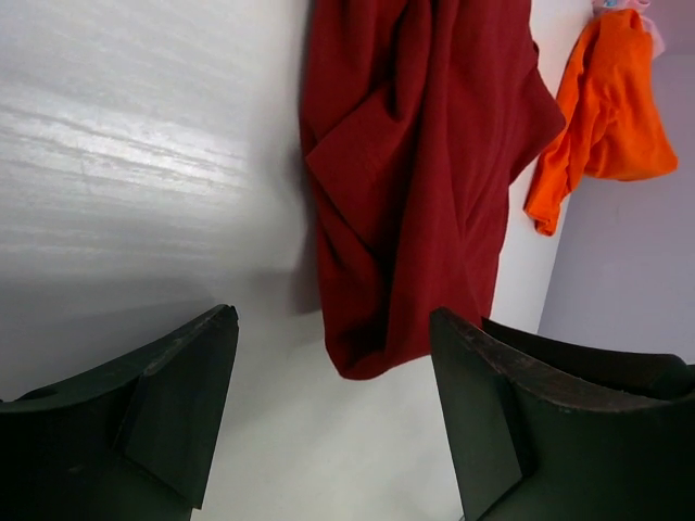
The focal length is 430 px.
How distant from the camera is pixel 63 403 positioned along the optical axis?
0.218 feet

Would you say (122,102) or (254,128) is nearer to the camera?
(122,102)

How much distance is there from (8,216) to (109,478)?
2.71 inches

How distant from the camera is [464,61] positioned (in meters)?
0.19

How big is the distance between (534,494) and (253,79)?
14.4 centimetres

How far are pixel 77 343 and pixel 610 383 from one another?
18.5 centimetres

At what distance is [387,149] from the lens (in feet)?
0.54

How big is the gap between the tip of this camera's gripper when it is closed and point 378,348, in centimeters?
3.5

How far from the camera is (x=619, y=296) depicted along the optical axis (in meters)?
0.72

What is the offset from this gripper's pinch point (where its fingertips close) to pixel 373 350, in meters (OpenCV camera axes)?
(0.015, 0.018, 0.027)

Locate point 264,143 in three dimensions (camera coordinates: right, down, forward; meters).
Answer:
(-0.032, -0.046, 0.158)

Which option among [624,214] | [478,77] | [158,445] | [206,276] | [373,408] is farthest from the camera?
[624,214]

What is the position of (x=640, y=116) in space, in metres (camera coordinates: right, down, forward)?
(0.374, -0.194, 0.543)

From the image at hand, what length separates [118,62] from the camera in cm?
11.2

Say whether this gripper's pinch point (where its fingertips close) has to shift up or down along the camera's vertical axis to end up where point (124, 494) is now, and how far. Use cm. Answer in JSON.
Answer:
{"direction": "down", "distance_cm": 2.5}

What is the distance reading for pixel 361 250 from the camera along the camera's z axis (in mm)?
174

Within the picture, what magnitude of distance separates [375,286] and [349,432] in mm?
129

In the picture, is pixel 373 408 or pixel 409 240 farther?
pixel 373 408

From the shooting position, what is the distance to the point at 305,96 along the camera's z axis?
164 millimetres

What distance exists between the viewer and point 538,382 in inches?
3.11

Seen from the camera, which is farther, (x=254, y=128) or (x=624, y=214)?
(x=624, y=214)

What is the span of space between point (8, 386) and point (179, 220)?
63 millimetres

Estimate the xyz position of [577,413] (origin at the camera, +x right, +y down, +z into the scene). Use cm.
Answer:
(2.9, 1.9, 5.4)

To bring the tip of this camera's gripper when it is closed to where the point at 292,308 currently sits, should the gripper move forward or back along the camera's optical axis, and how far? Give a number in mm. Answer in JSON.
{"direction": "forward", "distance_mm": 43}

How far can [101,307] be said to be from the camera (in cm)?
12.2

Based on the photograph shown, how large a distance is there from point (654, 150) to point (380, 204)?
58.0cm

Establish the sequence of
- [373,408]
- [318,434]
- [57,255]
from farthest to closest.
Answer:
1. [373,408]
2. [318,434]
3. [57,255]
